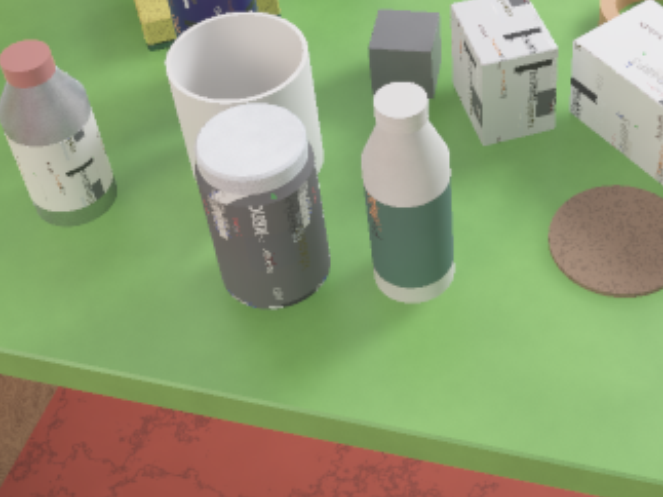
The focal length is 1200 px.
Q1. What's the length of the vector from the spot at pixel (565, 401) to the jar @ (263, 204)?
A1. About 21.0 cm.

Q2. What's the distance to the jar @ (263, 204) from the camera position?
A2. About 69.0 cm.

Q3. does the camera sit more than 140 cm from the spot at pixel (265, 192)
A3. Nope.

